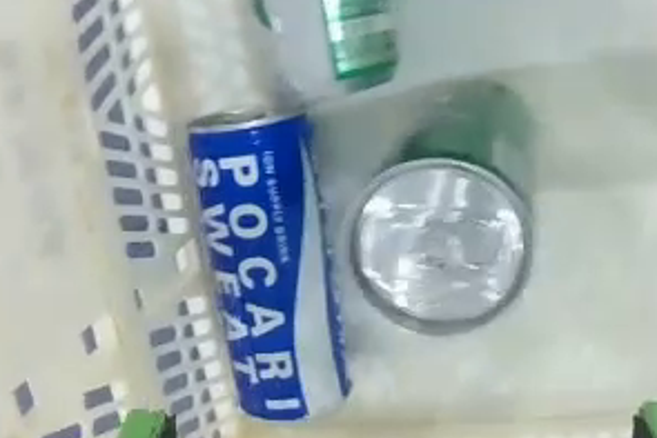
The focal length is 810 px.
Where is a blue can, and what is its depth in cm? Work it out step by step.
Pixel: (263, 225)
Endpoints: (215, 274), (327, 257)
Size in the image = √((327 - 215)² + (274 - 257)²) = 113 px
True size ≈ 4.7 cm
Distance from the camera = focal length × true size / size in the image = 810 × 4.7 / 113 = 33.7 cm
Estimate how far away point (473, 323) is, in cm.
21.7
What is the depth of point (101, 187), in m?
0.289
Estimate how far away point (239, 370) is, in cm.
34.1
